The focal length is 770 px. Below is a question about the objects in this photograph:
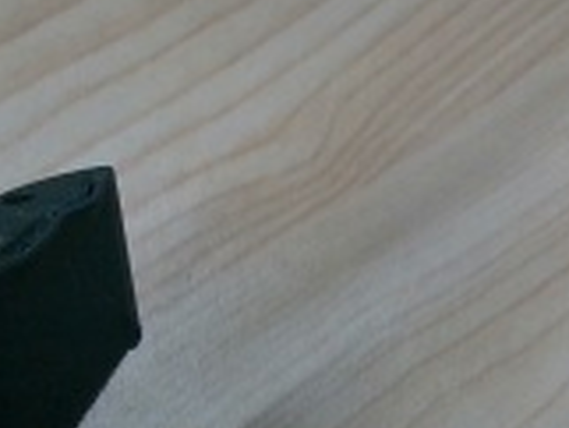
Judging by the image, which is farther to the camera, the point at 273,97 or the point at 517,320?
the point at 273,97

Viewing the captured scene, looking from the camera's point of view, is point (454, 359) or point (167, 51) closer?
point (454, 359)

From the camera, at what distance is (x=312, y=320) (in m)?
0.126

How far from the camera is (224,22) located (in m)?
0.161

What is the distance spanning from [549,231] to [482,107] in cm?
2.9

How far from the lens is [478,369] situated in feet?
0.386

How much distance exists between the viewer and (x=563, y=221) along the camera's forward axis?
13.0 cm

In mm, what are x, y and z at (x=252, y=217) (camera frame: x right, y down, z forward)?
(-5, 1, 137)

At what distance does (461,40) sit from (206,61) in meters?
0.051

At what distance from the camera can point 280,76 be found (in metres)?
0.152

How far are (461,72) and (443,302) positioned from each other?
5.0cm

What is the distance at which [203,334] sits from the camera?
0.415 feet

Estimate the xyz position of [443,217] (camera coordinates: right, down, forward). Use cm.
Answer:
(2.8, 0.1, 13.3)

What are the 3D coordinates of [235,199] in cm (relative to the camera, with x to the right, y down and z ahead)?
(-0.8, -0.2, 13.9)

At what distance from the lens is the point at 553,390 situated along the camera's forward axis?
0.115 meters

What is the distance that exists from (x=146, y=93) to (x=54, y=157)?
0.066 ft

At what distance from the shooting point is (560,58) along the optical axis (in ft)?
0.488

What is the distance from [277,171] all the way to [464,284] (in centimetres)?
4.0

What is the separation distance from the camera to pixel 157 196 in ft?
0.462

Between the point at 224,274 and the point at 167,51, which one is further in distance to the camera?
the point at 167,51

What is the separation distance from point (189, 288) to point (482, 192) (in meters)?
0.053
